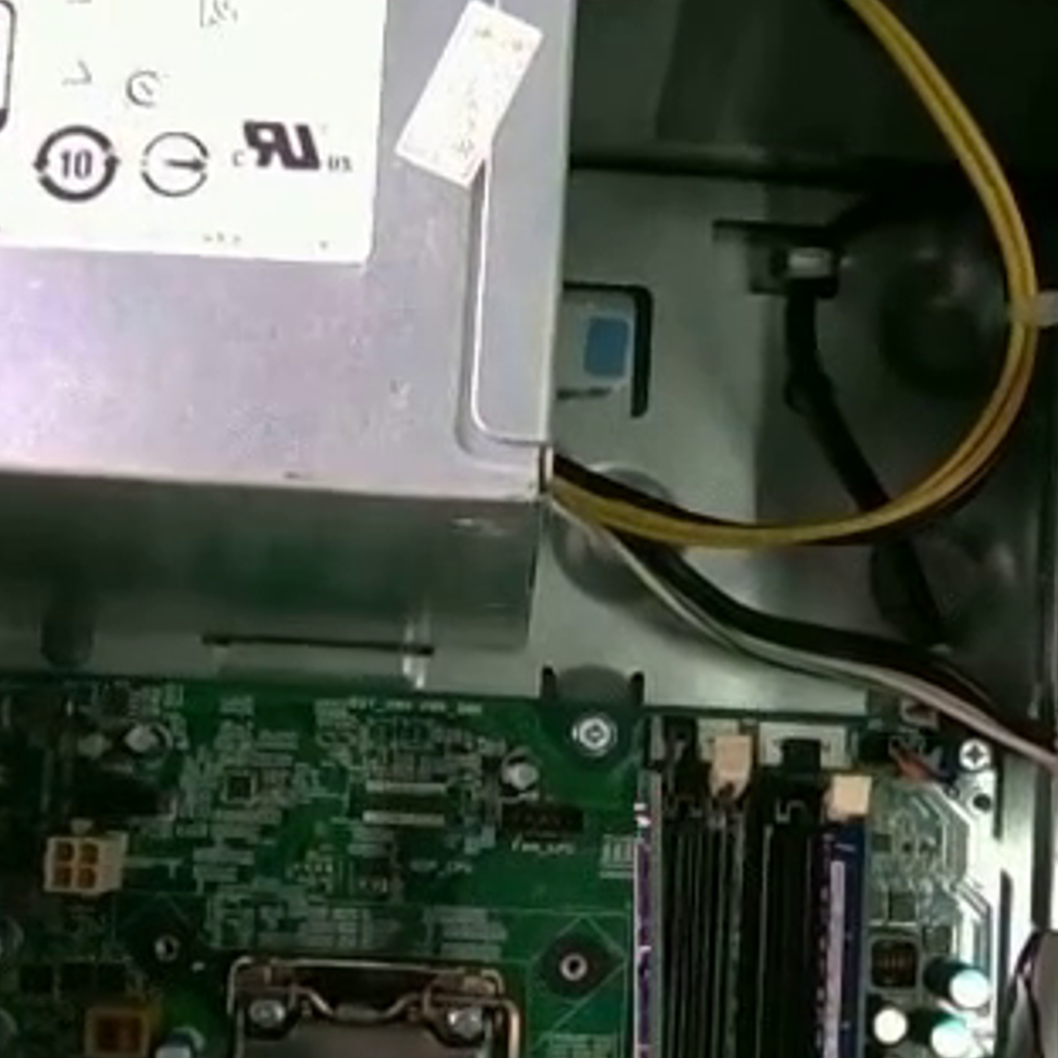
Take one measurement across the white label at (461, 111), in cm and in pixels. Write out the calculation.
Actual size ≈ 1.6 cm
Endpoints: (431, 172), (510, 14)
Apparent size = √((510 − 431)² + (172 − 14)²) = 177 px
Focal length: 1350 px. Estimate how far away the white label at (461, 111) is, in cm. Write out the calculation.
Distance from the camera = focal length × actual size ÷ apparent size = 1350 × 1.6 ÷ 177 = 12.2 cm
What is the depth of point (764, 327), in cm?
27.1
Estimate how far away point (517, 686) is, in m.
0.26
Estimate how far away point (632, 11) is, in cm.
21.0
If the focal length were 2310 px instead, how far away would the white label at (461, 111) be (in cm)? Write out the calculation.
Distance from the camera = focal length × actual size ÷ apparent size = 2310 × 1.6 ÷ 177 = 20.9 cm
